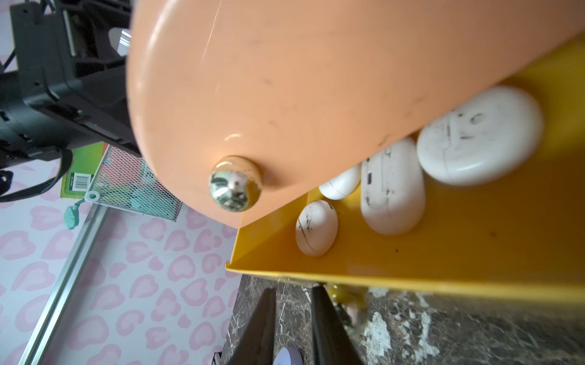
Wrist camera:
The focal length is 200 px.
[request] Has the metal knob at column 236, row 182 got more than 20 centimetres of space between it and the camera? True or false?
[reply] false
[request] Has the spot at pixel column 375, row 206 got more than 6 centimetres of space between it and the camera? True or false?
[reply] true
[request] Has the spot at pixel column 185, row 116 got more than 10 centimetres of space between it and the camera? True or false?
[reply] false
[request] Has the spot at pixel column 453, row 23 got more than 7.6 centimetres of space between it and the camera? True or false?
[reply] false
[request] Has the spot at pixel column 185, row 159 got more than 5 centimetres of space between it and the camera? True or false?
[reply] true
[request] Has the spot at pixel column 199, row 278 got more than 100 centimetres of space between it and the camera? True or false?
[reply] false
